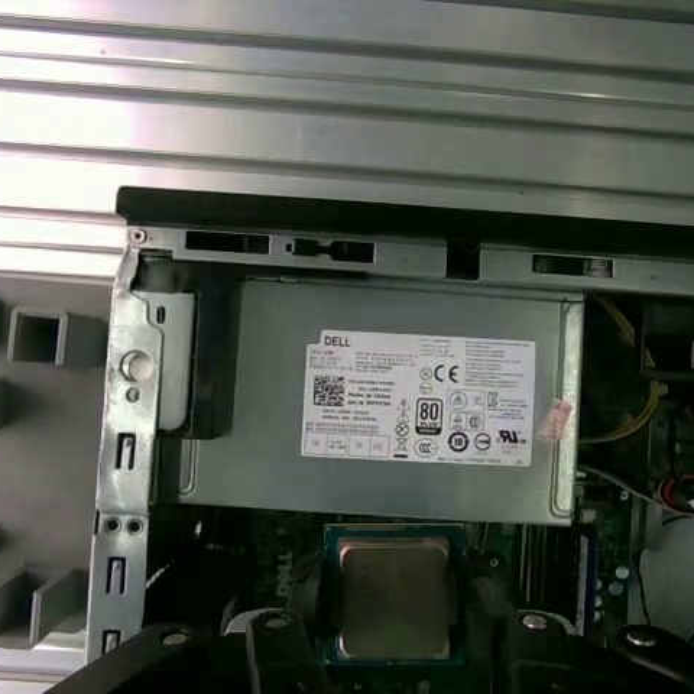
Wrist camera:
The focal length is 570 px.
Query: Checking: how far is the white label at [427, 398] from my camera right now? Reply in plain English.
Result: 19.3 cm.
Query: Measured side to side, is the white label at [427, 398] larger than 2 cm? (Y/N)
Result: Y
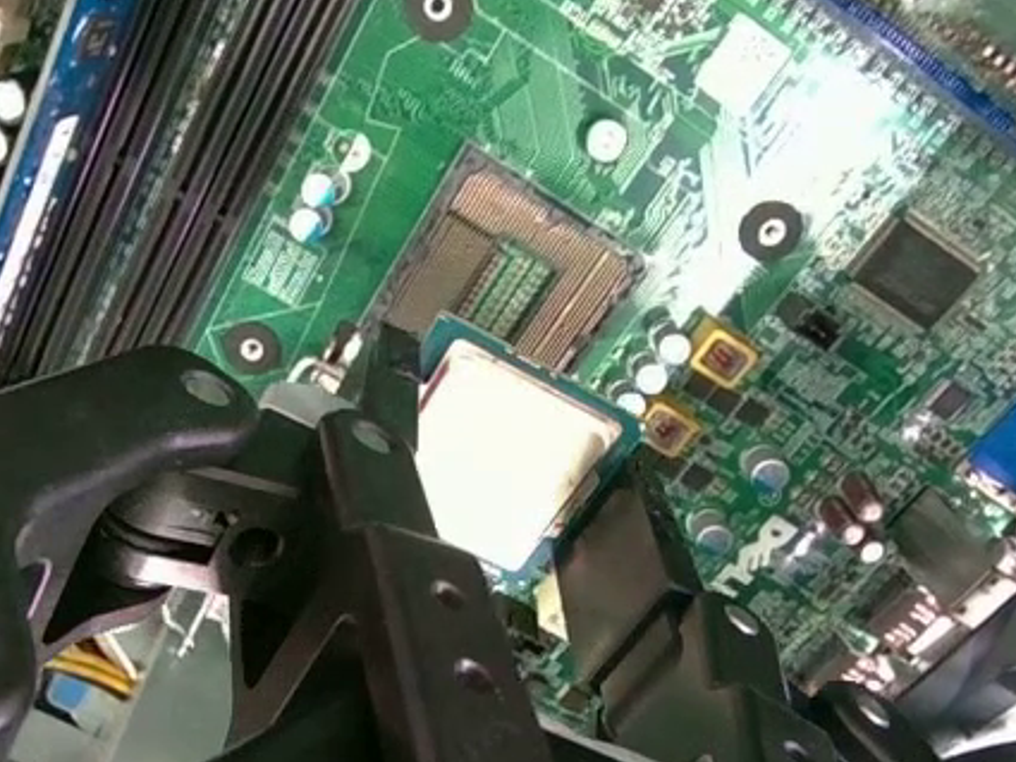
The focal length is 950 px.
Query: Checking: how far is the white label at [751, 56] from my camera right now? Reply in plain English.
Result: 16.7 cm.
